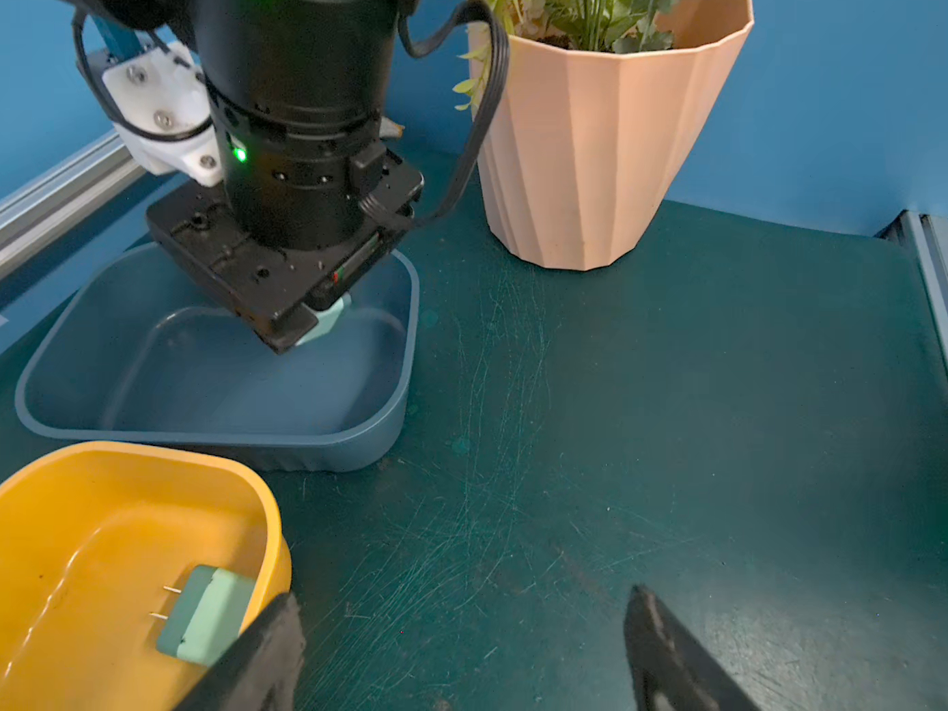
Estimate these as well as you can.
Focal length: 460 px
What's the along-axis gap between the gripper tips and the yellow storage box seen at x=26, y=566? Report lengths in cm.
9.8 centimeters
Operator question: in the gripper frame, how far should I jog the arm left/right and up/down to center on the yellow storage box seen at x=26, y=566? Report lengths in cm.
left by 22.7 centimeters, then down by 12.4 centimeters
